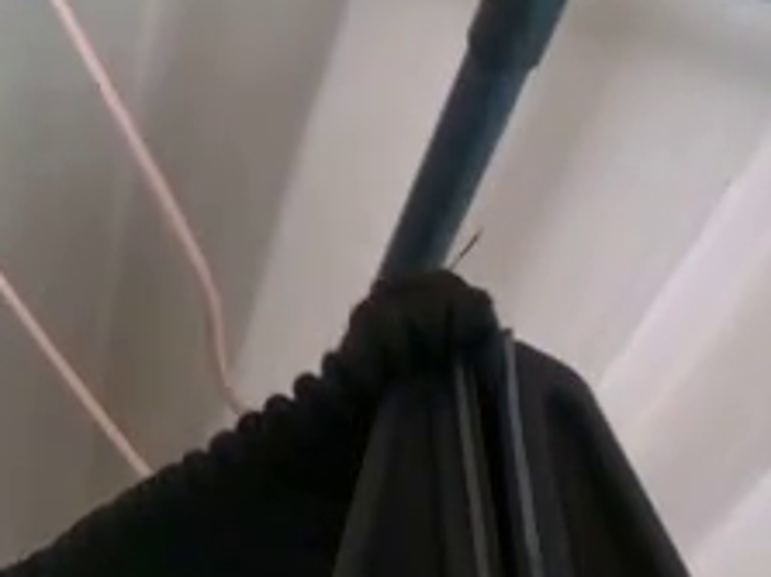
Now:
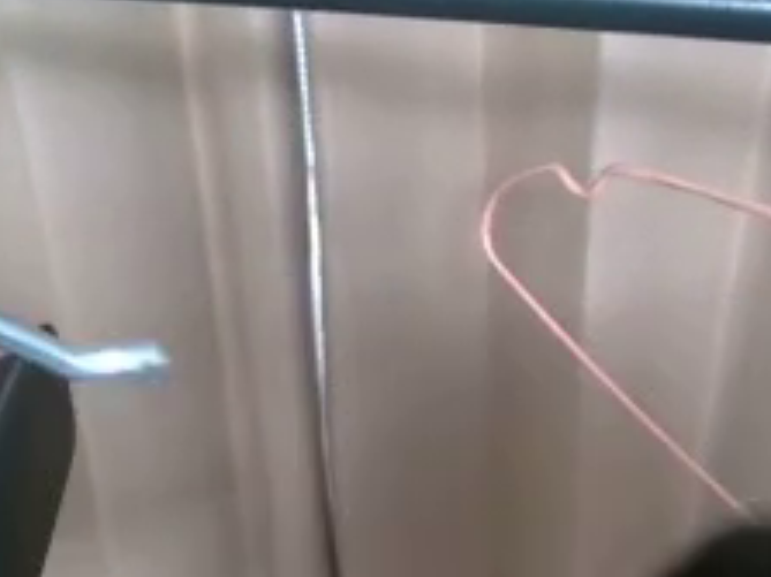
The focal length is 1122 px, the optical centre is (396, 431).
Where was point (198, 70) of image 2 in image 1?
out of view
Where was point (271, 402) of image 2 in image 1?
out of view
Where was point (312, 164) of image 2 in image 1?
out of view
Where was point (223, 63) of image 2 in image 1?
out of view
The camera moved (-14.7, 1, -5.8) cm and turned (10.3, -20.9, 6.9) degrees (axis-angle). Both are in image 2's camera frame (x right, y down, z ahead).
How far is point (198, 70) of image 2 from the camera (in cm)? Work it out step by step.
Same point in image 1: out of view, so can't triangulate
Estimated depth ≈ 67.9 cm
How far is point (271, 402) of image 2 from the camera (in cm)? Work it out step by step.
Same point in image 1: out of view, so can't triangulate
Estimated depth ≈ 83.6 cm
